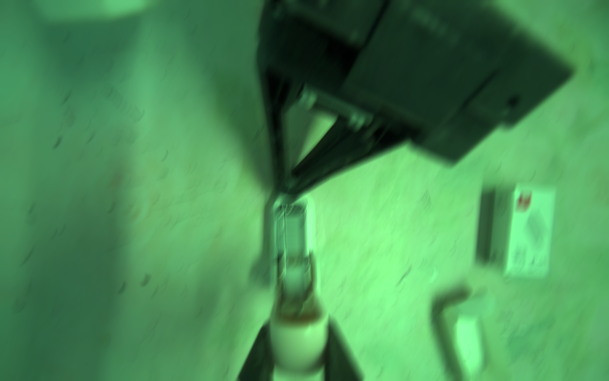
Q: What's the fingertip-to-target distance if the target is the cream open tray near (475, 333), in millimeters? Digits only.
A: 156
